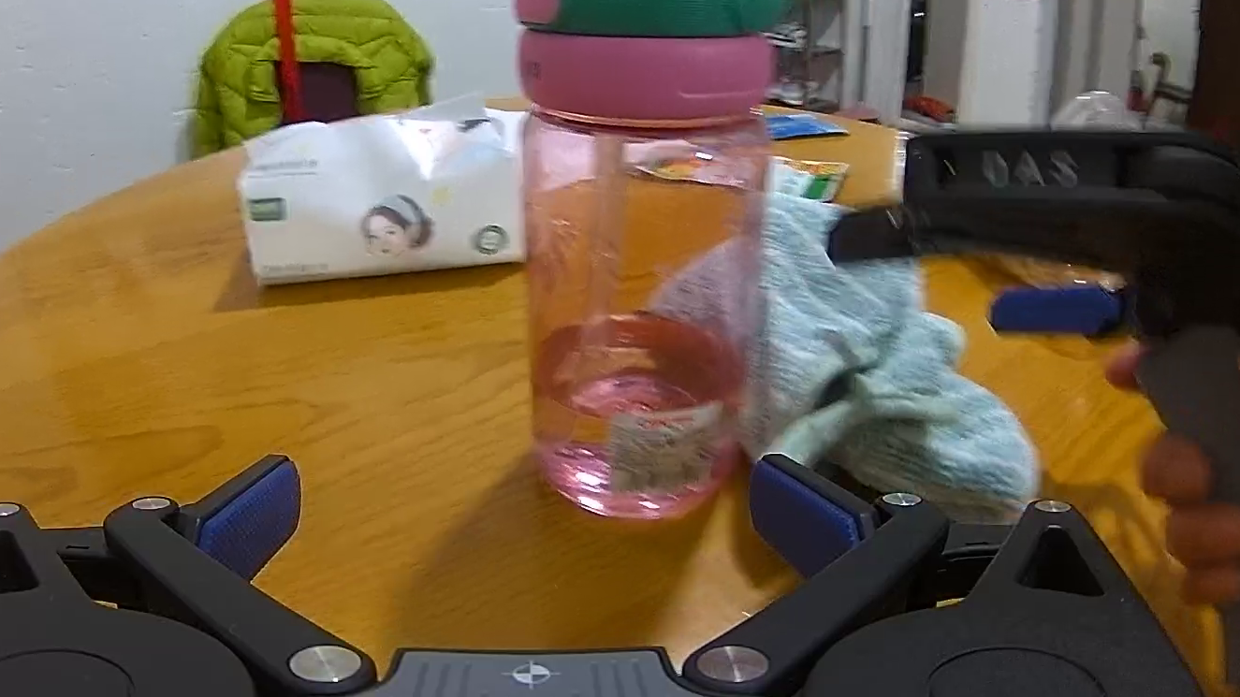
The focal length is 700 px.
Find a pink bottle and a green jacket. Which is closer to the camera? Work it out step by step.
Pink bottle: pixel (647, 149), depth ~ 16.4 cm
Green jacket: pixel (356, 31), depth ~ 137.1 cm
Compare the depths: 16.4 < 137.1
Answer: pink bottle
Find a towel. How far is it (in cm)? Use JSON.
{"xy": [854, 381], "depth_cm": 19.0}
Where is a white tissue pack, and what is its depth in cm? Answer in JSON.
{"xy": [418, 187], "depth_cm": 36.1}
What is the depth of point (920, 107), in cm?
252.2
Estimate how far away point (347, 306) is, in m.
0.357
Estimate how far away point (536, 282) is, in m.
0.196
